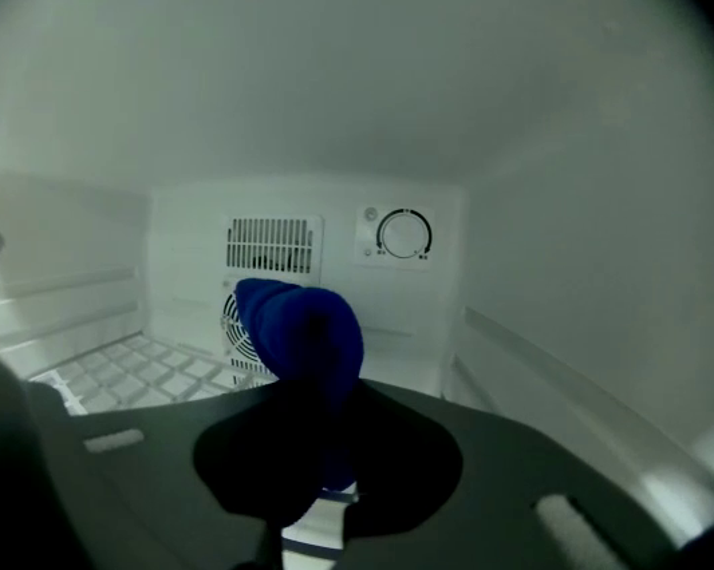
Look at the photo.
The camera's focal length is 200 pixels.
Now find how far the spot at <399, 285> is from the blue cloth @ <302, 329>.
10.4 centimetres
What distance is there between the spot at <173, 356> and the spot at <419, 110>?
29.2 centimetres
What's the z-distance of the blue cloth @ <302, 329> from the camera?
9.2 centimetres
Measure the spot at <437, 357> to the spot at <192, 435>, straight line.
18.9 centimetres
Find the depth of the spot at <192, 435>.
3.6 centimetres
distance from camera to the spot at <399, 285>?
17.2 centimetres
